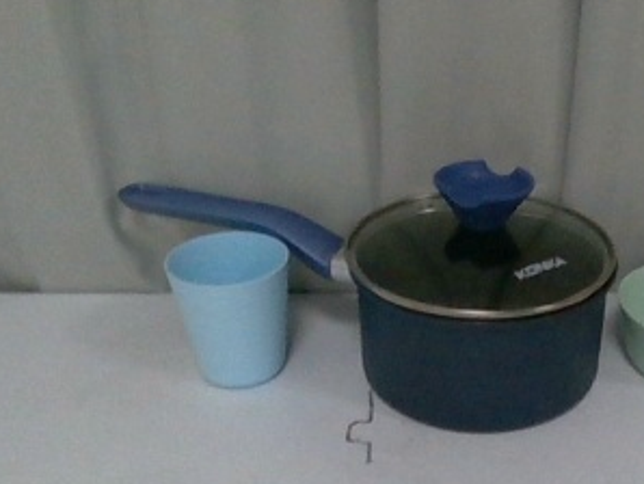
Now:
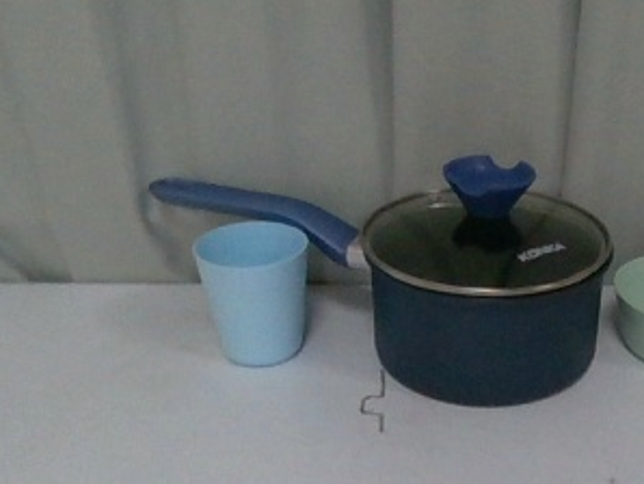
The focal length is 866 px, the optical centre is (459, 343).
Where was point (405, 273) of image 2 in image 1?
[393, 293]
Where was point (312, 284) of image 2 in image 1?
[294, 294]
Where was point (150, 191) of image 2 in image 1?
[119, 197]
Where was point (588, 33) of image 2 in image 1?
[591, 28]
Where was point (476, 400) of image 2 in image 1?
[470, 427]
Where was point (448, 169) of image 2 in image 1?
[439, 177]
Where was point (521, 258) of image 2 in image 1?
[519, 275]
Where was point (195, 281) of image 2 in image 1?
[169, 294]
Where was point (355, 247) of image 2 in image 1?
[340, 259]
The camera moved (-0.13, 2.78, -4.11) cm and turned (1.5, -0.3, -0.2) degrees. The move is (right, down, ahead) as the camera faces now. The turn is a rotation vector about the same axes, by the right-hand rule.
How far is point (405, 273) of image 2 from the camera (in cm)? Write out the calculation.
Match in image 1: (393, 293)
Lens distortion: small
Without the rotation = (393, 293) rotated by (-1.5, 0.3, 0.2) degrees = (398, 316)
Disparity in y = 316 - 273 = 43 px
Pixels from centre = 316 - 343 = -27 px
Depth = (focal length * move down - pixels from centre * move ahead) / disparity = (866 * 2.78 - (-27) * (-4.11)) / 43 = (2407.48 - 110.97) / 43 = 2296.51 / 43 = 53.4 cm
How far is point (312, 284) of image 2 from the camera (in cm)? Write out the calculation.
Match in image 1: (294, 294)
Lens distortion: small
Without the rotation = (294, 294) rotated by (-1.5, 0.3, 0.2) degrees = (299, 316)
Disparity in y = 316 - 284 = 32 px
Pixels from centre = 316 - 343 = -27 px
Depth = (focal length * move down - pixels from centre * move ahead) / disparity = (866 * 2.78 - (-27) * (-4.11)) / 32 = (2407.48 - 110.97) / 32 = 2296.51 / 32 = 71.8 cm
